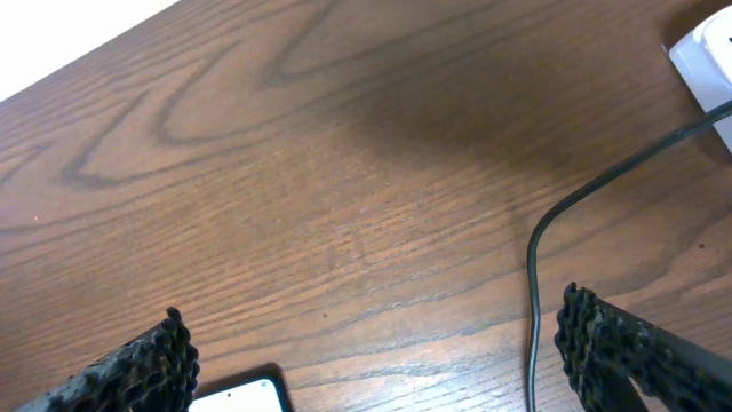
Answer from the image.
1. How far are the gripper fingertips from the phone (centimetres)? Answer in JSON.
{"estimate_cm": 20.2}
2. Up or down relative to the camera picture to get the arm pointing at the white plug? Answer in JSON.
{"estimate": "up"}
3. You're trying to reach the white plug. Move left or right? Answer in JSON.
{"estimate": "right"}
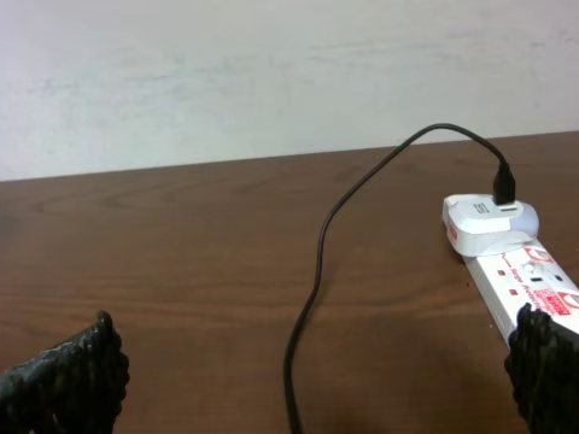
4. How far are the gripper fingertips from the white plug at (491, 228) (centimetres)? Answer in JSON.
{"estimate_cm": 26.8}
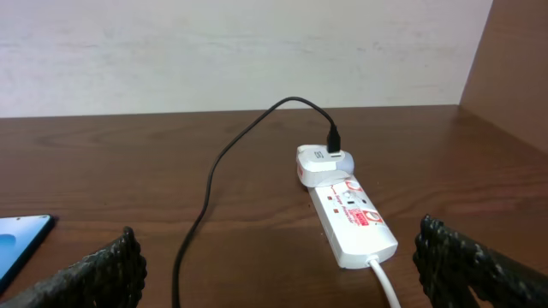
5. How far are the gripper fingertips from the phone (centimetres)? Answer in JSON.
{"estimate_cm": 34.5}
